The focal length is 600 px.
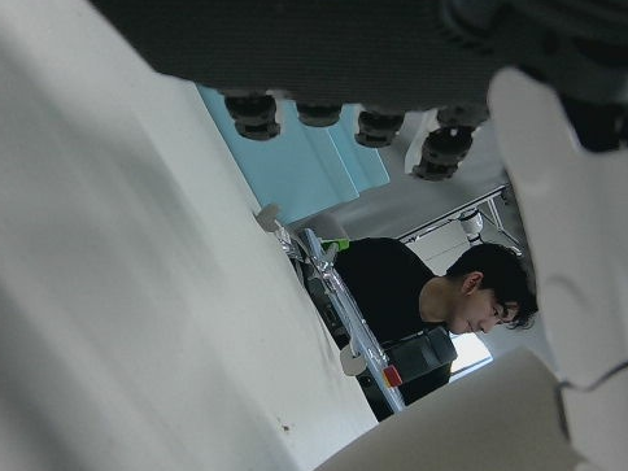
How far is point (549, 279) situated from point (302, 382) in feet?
0.980

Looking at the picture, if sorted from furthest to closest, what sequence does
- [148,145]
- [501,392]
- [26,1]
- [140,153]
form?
[148,145], [140,153], [26,1], [501,392]

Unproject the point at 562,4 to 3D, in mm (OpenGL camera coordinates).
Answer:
(25, 24, -62)

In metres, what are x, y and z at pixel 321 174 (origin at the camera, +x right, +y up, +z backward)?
(0.007, 0.056, -0.556)

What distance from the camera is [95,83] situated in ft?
0.811

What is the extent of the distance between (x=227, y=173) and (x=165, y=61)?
1.262ft

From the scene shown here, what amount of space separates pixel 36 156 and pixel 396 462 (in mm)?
144

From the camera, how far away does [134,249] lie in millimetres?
201

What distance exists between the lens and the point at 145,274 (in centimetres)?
20.0

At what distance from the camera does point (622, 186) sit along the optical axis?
0.072 metres

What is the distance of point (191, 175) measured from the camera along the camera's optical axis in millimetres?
337

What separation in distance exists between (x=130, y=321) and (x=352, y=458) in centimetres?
9.3

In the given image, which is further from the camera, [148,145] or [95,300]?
[148,145]

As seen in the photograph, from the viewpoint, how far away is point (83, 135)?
8.11 inches

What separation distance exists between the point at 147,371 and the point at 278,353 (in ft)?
0.577

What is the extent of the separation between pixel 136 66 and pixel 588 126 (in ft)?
1.007

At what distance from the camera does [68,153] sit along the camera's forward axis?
0.186 meters

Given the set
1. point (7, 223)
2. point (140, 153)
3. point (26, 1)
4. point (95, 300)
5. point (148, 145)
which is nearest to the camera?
point (7, 223)

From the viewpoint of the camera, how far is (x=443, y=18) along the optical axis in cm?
7.7

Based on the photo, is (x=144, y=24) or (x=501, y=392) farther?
(x=501, y=392)

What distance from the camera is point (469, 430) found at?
190 millimetres

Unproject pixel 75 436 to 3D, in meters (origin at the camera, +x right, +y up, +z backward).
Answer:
(-0.048, -0.041, -0.121)

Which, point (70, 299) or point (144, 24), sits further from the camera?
point (70, 299)
